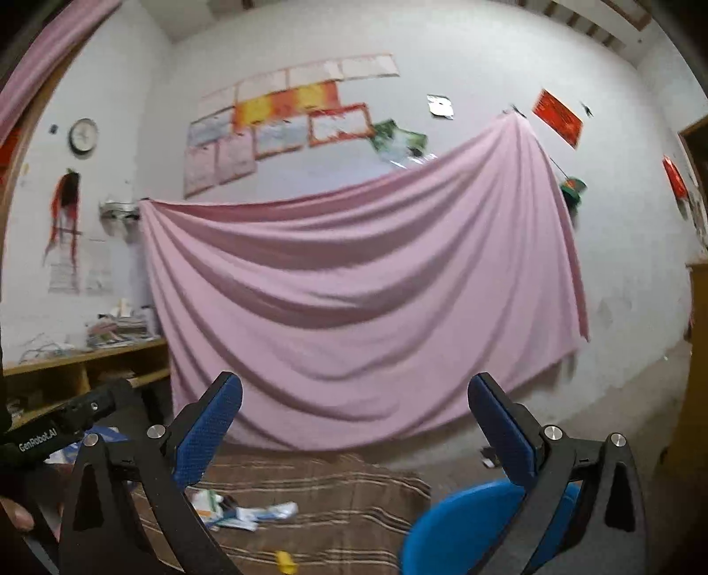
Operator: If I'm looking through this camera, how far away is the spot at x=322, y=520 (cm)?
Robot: 23.8 centimetres
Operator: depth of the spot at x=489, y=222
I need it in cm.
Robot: 94.7 centimetres
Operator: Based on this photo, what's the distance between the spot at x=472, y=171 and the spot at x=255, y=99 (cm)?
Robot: 111.2 centimetres
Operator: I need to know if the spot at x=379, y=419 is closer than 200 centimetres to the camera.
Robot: Yes
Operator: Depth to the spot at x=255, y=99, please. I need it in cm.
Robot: 107.4 centimetres
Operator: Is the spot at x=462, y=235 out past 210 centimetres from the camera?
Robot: No
